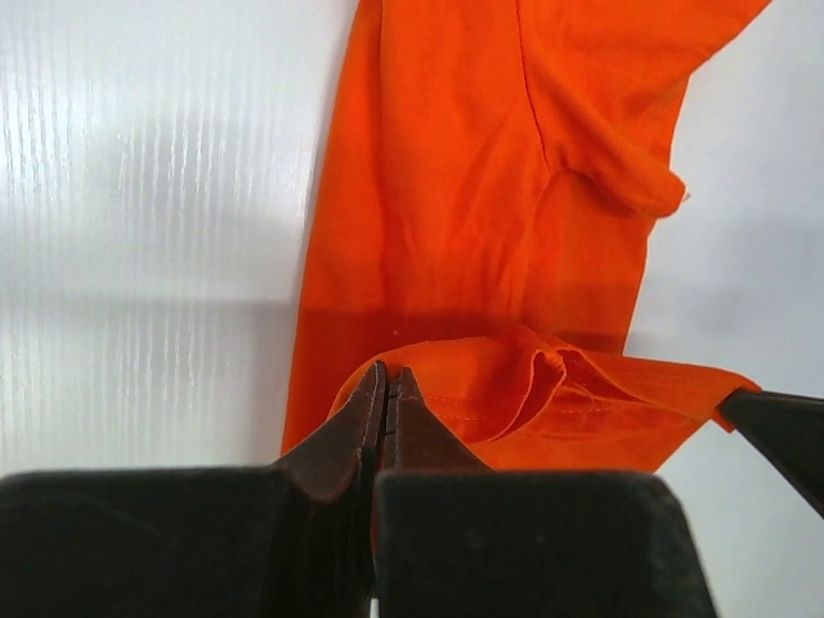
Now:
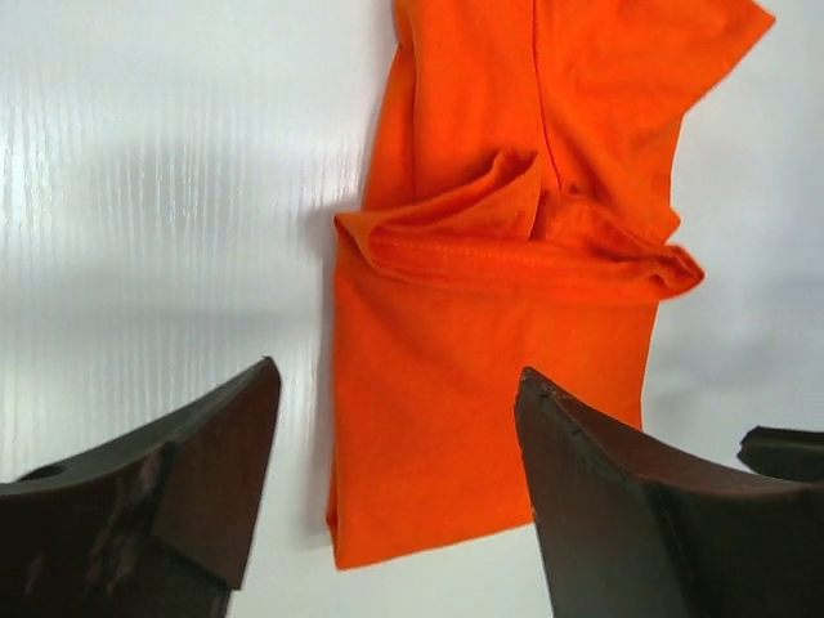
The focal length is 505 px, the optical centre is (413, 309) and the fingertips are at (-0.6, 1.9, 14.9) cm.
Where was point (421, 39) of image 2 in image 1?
out of view
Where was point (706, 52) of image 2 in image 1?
[715, 8]
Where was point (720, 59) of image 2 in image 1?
[729, 19]
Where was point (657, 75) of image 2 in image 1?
[658, 31]
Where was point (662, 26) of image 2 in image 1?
out of view
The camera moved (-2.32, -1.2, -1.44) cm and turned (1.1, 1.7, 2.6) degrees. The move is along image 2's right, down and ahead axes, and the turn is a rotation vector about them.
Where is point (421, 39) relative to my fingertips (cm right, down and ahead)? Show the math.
Same point in image 1: out of view, so can't triangulate
Depth ≈ 20.3 cm
Right of the camera = (x - centre x) · depth / focal length = (421 - 413) · 20.3 / 505 = 0.3 cm
Down from the camera = (y - centre y) · depth / focal length = (39 - 309) · 20.3 / 505 = -10.9 cm
Offset = (right, down, depth) - fingertips = (0.3, -10.9, 20.3) - (-0.6, 1.9, 14.9) = (0.9, -12.8, 5.4) cm
Is that point where the fingertips would close? no
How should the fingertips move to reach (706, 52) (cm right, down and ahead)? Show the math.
Same point in image 1: (715, 8)
Lens distortion: small
Without the rotation = (715, 8) rotated by (-1.1, -1.7, -2.6) degrees = (679, 13)
Disparity in y = 13 - 52 = -39 px
Pixels from centre = 13 - 309 = -296 px
Depth = (focal length · move down - pixels from centre · move ahead) / disparity = (505 · (-1.2) - (-296) · (-1.44)) / (-39) = (-606 - 426.24) / (-39) = -1032.24 / (-39) = 26.5 cm
Right of the camera ≈ 15.6 cm
Down from the camera ≈ -13.7 cm
Offset = (right, down, depth) - fingertips = (15.6, -13.7, 26.5) - (-0.6, 1.9, 14.9) = (16.2, -15.6, 11.6) cm
Is that point where the fingertips would close? no
